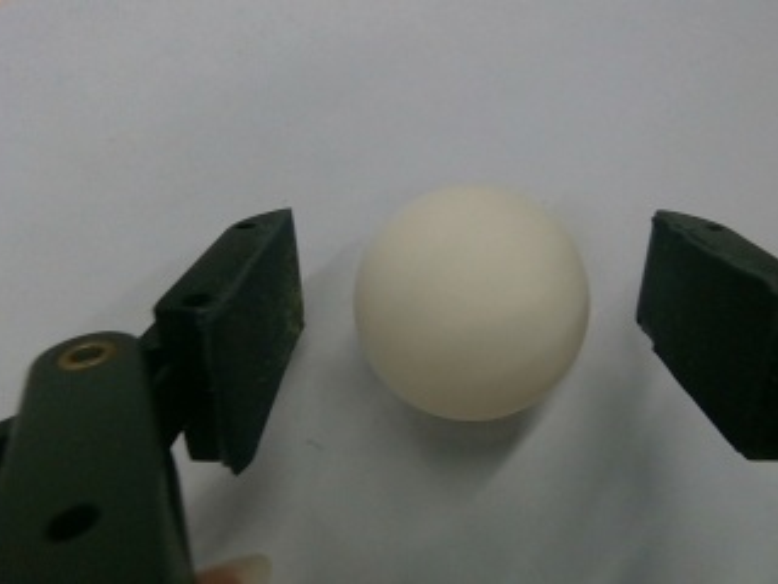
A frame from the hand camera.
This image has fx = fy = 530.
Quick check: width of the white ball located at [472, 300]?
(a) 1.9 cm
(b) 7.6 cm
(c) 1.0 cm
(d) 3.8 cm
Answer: (d)
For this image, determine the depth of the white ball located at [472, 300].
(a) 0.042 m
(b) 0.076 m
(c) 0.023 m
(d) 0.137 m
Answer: (b)
